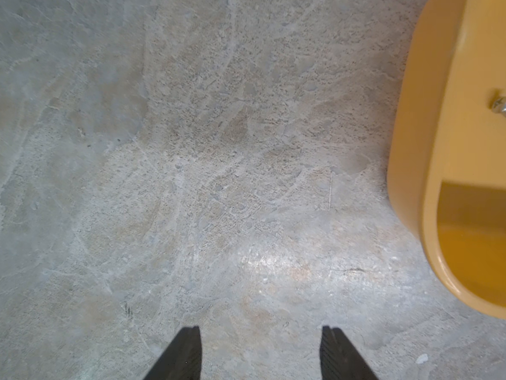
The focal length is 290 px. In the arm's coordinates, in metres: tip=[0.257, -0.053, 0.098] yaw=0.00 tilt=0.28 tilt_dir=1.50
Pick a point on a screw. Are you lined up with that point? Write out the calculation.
Screw: at (501, 107)
Going straight down, the gripper lands at: (260, 231)
Offset right in the image ≈ 0.134 m
Offset up in the image ≈ 0.071 m
Image right, in the arm's axes = (cos(yaw), sin(yaw)) = (cos(0.00), sin(0.00)) = (1.000, 0.000)
Image up, in the arm's axes = (-sin(yaw), cos(yaw)) = (0.000, 1.000)
Move = offset right × image right + offset up × image up = 0.134 × (1.000, 0.000) + 0.071 × (0.000, 1.000) = (0.134, 0.071) m
Target = tip + move = (0.257, -0.053) + (0.134, 0.071) = (0.391, 0.018) m
Distance to move = √(0.134² + 0.071²) = 0.152 m
Lined up (within 0.02 m)? 0.152 ≥ 0.02, so no
